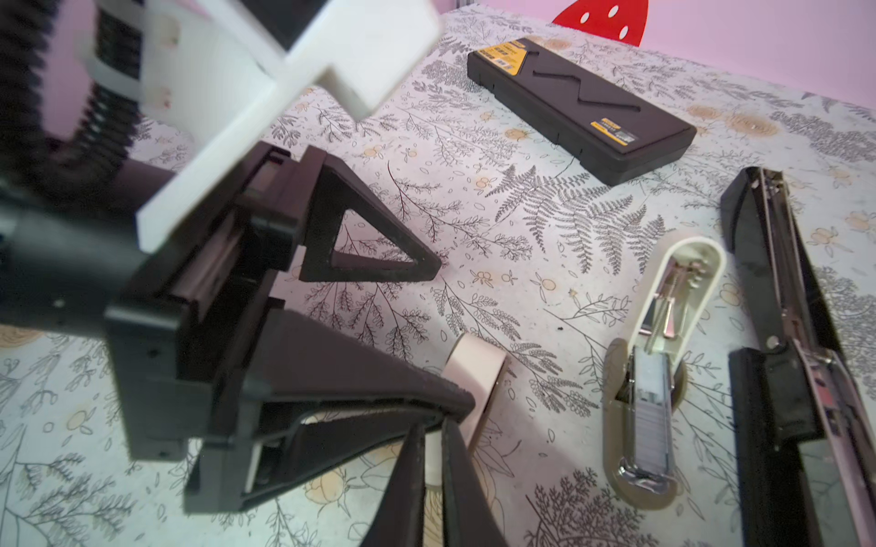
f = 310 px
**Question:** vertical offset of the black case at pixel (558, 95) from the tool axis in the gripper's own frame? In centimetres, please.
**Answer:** 9.1 up

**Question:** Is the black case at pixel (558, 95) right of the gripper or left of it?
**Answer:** right

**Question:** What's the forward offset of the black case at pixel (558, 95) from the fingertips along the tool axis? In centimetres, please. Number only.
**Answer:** 27.6

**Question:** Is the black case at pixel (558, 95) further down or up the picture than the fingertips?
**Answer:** up

